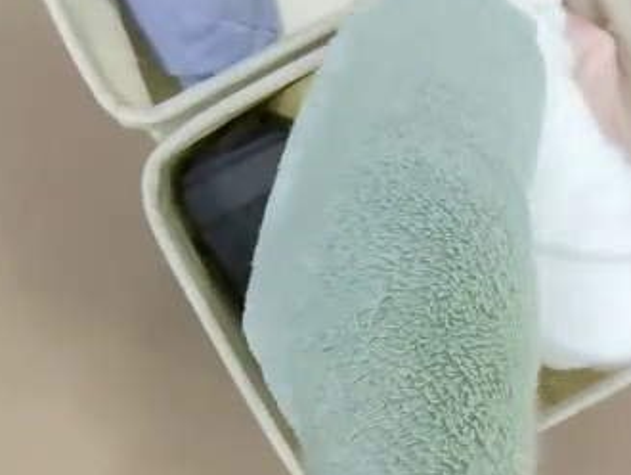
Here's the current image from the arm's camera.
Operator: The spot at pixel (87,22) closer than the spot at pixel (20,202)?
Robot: yes
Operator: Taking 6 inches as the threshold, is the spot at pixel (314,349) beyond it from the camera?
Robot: no
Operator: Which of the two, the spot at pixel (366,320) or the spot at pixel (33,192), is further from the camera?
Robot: the spot at pixel (33,192)
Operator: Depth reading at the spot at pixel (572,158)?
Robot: approx. 12.6 inches
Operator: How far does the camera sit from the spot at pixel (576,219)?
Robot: approx. 12.8 inches
